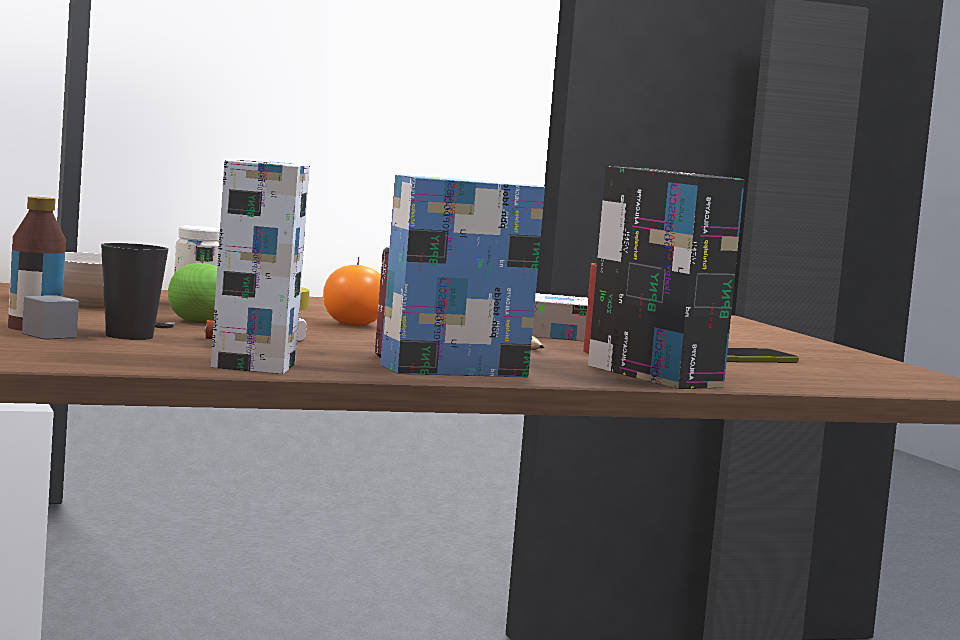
Report the depth value at the cube seen at column 50, row 317.
a: 3.5 m
b: 1.9 m
-> b
Depth-wise, which is further back, the spot at pixel column 698, row 613 or the box seen at column 461, row 277?
a: the box seen at column 461, row 277
b: the spot at pixel column 698, row 613
-> b
Which lies at the greater depth: the bottle seen at column 36, row 258 or the spot at pixel column 443, row 601?
a: the spot at pixel column 443, row 601
b: the bottle seen at column 36, row 258
-> a
Which is farther away in this picture, the spot at pixel column 583, row 303 or the spot at pixel column 453, row 435?
a: the spot at pixel column 583, row 303
b: the spot at pixel column 453, row 435
-> b
